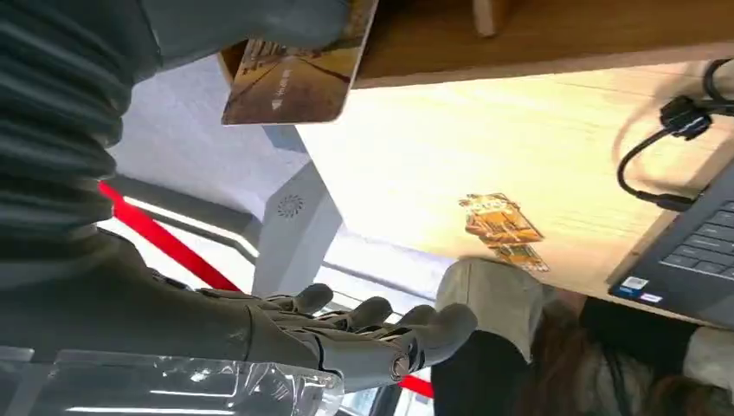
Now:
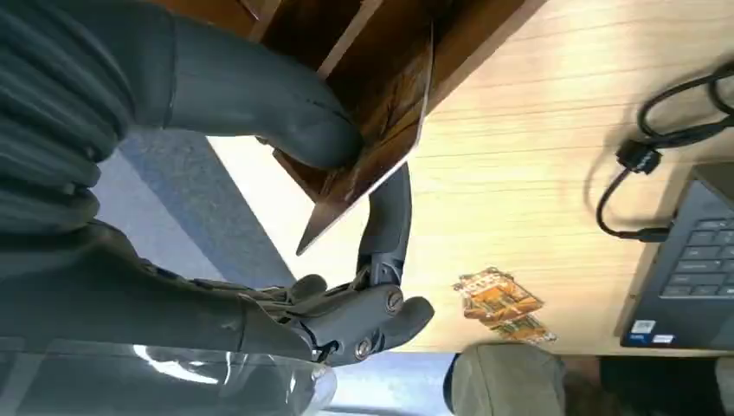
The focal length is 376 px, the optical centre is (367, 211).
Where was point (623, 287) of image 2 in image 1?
[628, 243]
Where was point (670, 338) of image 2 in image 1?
[657, 299]
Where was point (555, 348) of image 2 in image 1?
[544, 279]
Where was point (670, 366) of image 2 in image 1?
[651, 320]
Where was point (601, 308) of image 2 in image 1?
[599, 256]
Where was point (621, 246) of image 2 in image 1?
[637, 205]
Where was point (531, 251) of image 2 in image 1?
[542, 187]
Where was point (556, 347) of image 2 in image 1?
[545, 278]
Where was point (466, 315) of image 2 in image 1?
[467, 229]
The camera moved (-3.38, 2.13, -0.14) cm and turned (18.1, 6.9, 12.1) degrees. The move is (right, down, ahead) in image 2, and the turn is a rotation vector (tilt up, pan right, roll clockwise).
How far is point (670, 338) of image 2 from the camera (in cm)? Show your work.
Same point in image 1: (657, 299)
Lens distortion: small
Without the rotation = (657, 299) rotated by (-18.1, -6.9, -12.1) degrees = (639, 360)
Shift in x = 639 - 670 = -31 px
Pixels from centre = 639 - 367 = 272 px
Depth = (focal length × move right - pixels from centre × move ahead) / shift = (376 × (-3.38) - 272 × (-0.14)) / (-31) = (-1270.88 - (-38.08)) / (-31) = -1232.8 / (-31) = 39.8 cm
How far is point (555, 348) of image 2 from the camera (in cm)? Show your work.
Same point in image 1: (544, 279)
Lens distortion: small
Without the rotation = (544, 279) rotated by (-18.1, -6.9, -12.1) degrees = (529, 368)
Shift in x = 529 - 555 = -26 px
Pixels from centre = 529 - 367 = 162 px
Depth = (focal length × move right - pixels from centre × move ahead) / shift = (376 × (-3.38) - 162 × (-0.14)) / (-26) = (-1270.88 - (-22.68)) / (-26) = -1248.2 / (-26) = 48.0 cm
